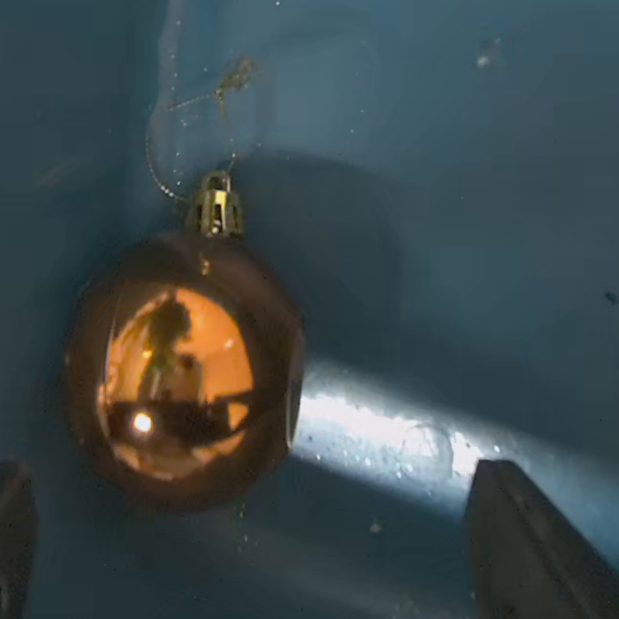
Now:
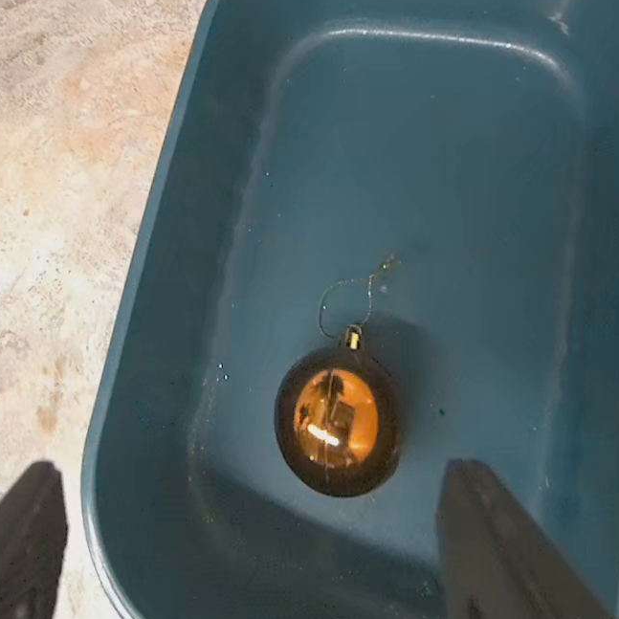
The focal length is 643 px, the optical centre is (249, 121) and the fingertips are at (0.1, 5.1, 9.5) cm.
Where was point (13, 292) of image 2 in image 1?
out of view
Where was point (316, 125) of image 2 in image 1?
out of view
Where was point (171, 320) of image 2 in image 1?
[38, 164]
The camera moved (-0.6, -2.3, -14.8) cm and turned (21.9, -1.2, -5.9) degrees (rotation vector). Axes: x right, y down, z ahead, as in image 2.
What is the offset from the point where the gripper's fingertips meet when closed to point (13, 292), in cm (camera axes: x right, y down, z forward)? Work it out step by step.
In image 1: out of view, so can't triangulate
Depth by eye ≈ 32.2 cm
Right of the camera ≈ -11.8 cm
Down from the camera ≈ 7.9 cm
Offset = (right, down, depth) − fingertips = (-11.8, 7.9, 32.2) − (0.1, 5.1, 9.5) = (-11.9, 2.8, 22.7) cm
Between the fingers? no
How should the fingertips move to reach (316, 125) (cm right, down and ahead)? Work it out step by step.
In image 1: out of view, so can't triangulate
Depth by eye ≈ 29.7 cm
Right of the camera = (x − centre x) × depth ÷ focal length = (316 − 249) × 29.7 ÷ 643 = 3.1 cm
Down from the camera = (y − centre y) × depth ÷ focal length = (125 − 121) × 29.7 ÷ 643 = 0.2 cm
Offset = (right, down, depth) − fingertips = (3.1, 0.2, 29.7) − (0.1, 5.1, 9.5) = (3.0, -4.9, 20.2) cm
Between the fingers? no
